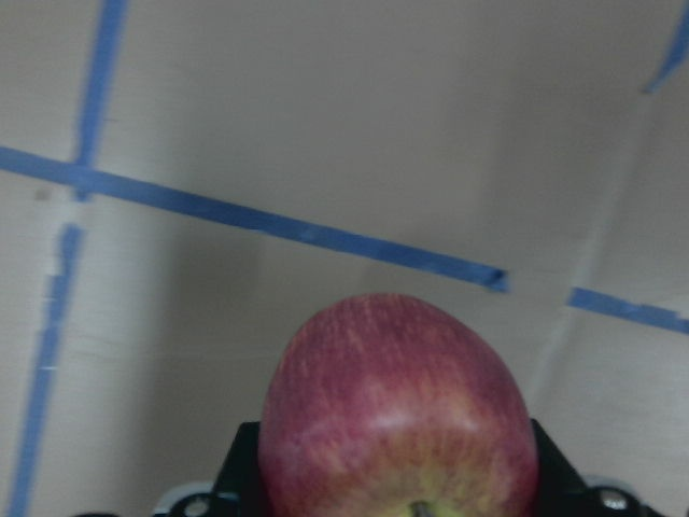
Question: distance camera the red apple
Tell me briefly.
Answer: The depth at the red apple is 0.125 m.

